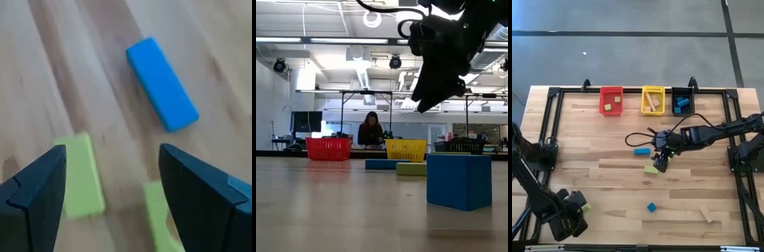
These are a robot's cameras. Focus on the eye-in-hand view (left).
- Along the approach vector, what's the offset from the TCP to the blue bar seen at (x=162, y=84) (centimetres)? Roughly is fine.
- 9 centimetres.
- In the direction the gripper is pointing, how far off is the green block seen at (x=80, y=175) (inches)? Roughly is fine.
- 3 inches.
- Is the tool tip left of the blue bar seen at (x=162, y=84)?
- Yep.
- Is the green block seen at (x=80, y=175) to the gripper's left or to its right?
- Left.
